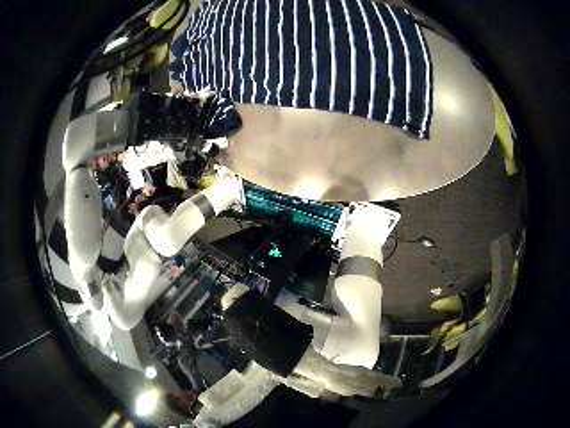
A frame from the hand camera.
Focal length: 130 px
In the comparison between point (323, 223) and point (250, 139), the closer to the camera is point (250, 139).
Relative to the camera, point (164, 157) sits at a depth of 69.9 centimetres.
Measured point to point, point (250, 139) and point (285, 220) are 26.0 centimetres apart.
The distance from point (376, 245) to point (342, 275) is 10.8 centimetres.
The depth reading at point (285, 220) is 43.2 centimetres.
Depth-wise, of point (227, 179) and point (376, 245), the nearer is point (376, 245).
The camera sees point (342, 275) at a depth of 21.6 centimetres.
